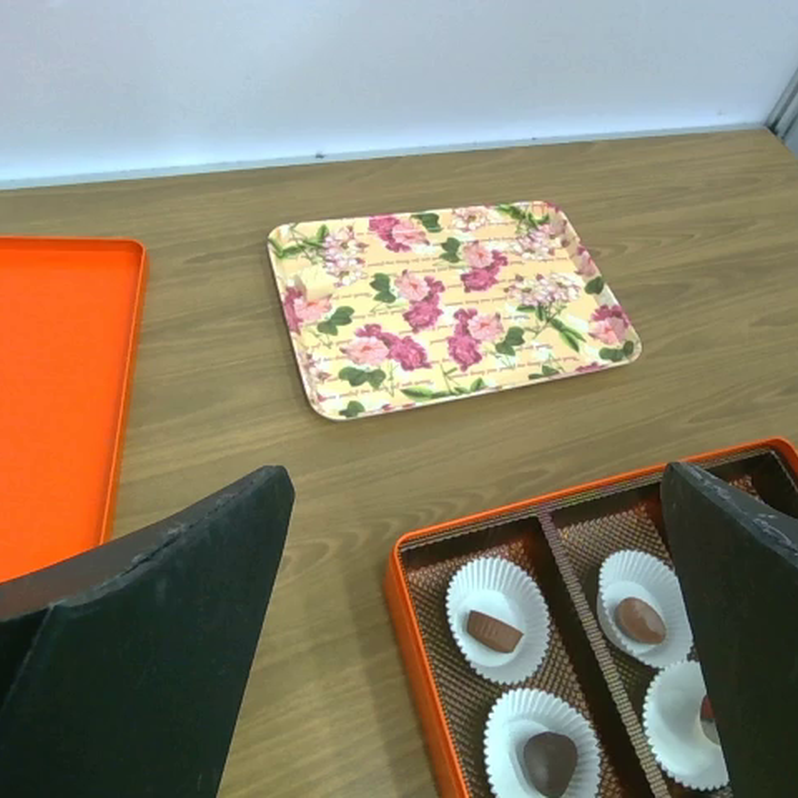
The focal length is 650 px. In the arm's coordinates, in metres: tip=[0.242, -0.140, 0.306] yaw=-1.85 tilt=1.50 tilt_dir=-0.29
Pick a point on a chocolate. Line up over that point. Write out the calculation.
Chocolate: pixel (551, 755)
Spot straight below the gripper: (387, 718)
Gap right in the picture ≈ 0.095 m
Gap up in the picture ≈ -0.020 m
Picture right, in the arm's axes = (cos(yaw), sin(yaw)) = (cos(-1.85), sin(-1.85)) = (-0.276, -0.961)
Picture up, in the arm's axes = (-sin(yaw), cos(yaw)) = (0.961, -0.276)
Move = gap right × picture right + gap up × picture up = 0.095 × (-0.276, -0.961) + (-0.020) × (0.961, -0.276) = (-0.045, -0.086) m
Goal = tip + move = (0.242, -0.140) + (-0.045, -0.086) = (0.197, -0.226) m
Distance to move = √((-0.045)² + (-0.086)²) = 0.097 m
Lined up to begin with (within 0.02 m)? 0.097 ≥ 0.02, so no
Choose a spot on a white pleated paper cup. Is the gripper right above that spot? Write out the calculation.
White pleated paper cup: pixel (492, 586)
Spot straight below the gripper: (387, 718)
Gap right in the picture ≈ 0.062 m
Gap up in the picture ≈ 0.080 m
Picture right, in the arm's axes = (cos(yaw), sin(yaw)) = (cos(-1.85), sin(-1.85)) = (-0.276, -0.961)
Picture up, in the arm's axes = (-sin(yaw), cos(yaw)) = (0.961, -0.276)
Move = gap right × picture right + gap up × picture up = 0.062 × (-0.276, -0.961) + 0.080 × (0.961, -0.276) = (0.060, -0.082) m
Goal = tip + move = (0.242, -0.140) + (0.060, -0.082) = (0.302, -0.222) m
Distance to move = √(0.060² + (-0.082)²) = 0.102 m
Lined up (within 0.02 m)? 0.102 ≥ 0.02, so no
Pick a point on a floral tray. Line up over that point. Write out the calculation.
Floral tray: pixel (459, 303)
Spot straight below the gripper: (387, 718)
Gap right in the picture ≈ 0.037 m
Gap up in the picture ≈ 0.340 m
Picture right, in the arm's axes = (cos(yaw), sin(yaw)) = (cos(-1.85), sin(-1.85)) = (-0.276, -0.961)
Picture up, in the arm's axes = (-sin(yaw), cos(yaw)) = (0.961, -0.276)
Move = gap right × picture right + gap up × picture up = 0.037 × (-0.276, -0.961) + 0.340 × (0.961, -0.276) = (0.317, -0.129) m
Goal = tip + move = (0.242, -0.140) + (0.317, -0.129) = (0.559, -0.269) m
Distance to move = √(0.317² + (-0.129)²) = 0.342 m
Lined up to begin with (within 0.02 m)? 0.342 ≥ 0.02, so no
